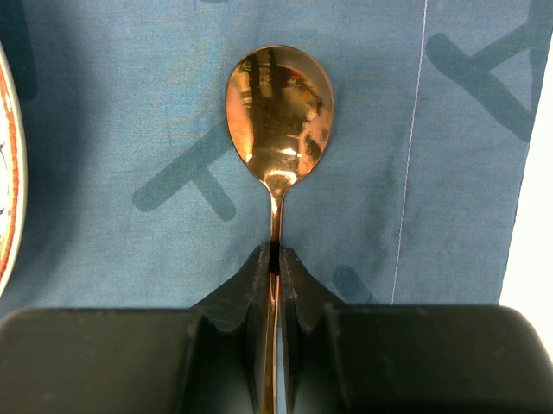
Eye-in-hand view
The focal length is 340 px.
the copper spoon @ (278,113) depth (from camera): 12.3 centimeters
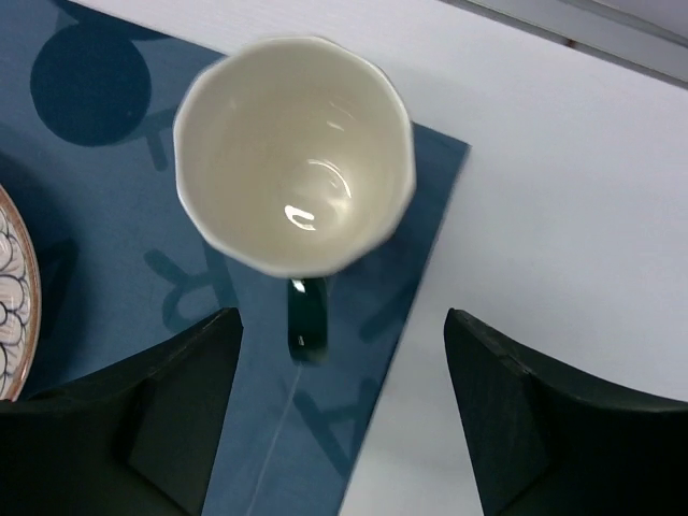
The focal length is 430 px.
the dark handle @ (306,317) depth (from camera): 15.5 centimeters
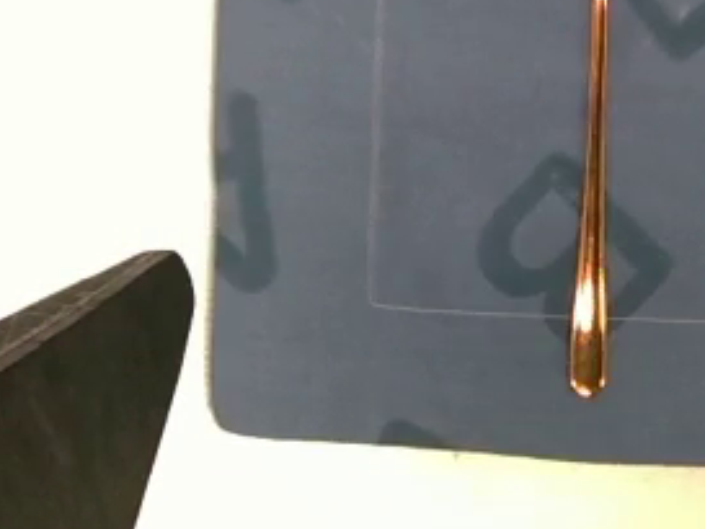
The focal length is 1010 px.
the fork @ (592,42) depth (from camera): 30.0 centimeters
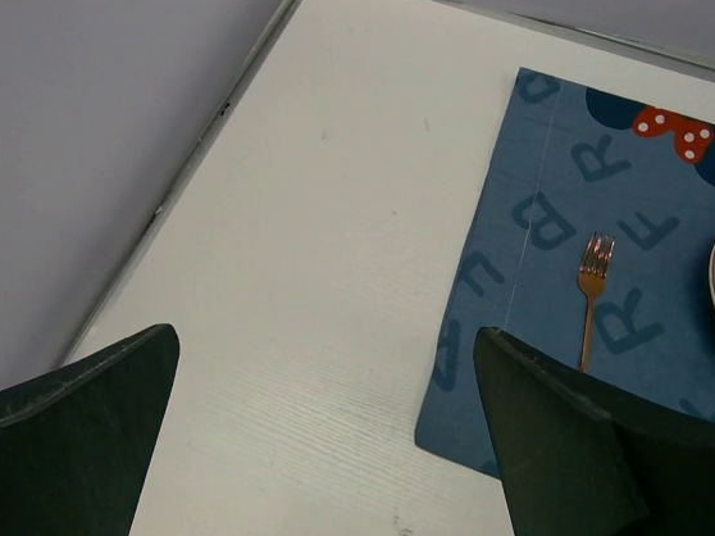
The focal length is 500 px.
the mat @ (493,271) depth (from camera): 44.8 centimeters
